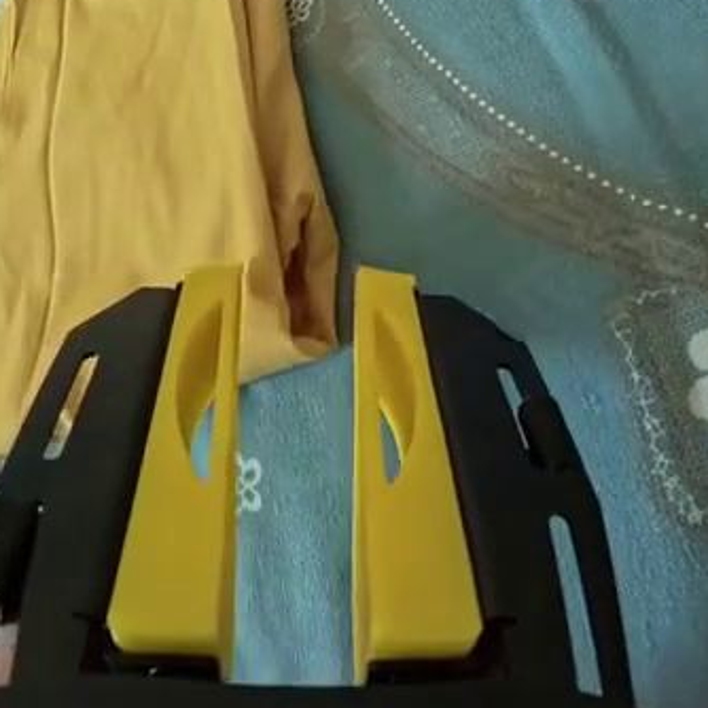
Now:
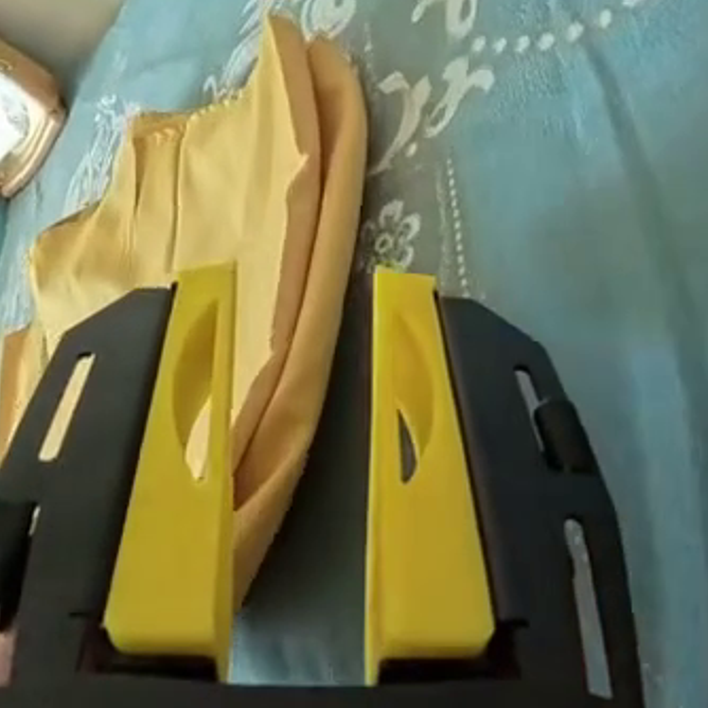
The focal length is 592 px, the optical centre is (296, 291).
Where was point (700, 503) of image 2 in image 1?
[578, 28]
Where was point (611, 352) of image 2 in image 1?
out of view
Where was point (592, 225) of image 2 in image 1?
out of view
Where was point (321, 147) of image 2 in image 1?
out of view
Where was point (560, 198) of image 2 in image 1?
out of view
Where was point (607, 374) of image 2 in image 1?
out of view
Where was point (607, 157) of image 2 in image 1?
out of view
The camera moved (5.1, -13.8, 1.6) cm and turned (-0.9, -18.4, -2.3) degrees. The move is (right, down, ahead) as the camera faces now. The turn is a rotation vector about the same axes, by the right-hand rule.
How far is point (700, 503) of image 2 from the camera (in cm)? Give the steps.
Match in image 1: (578, 28)
Lens distortion: too large to triangulate
Estimated depth ≈ 11.9 cm
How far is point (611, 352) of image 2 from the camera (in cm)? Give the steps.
Match in image 1: out of view, so can't triangulate
Estimated depth ≈ 15.1 cm
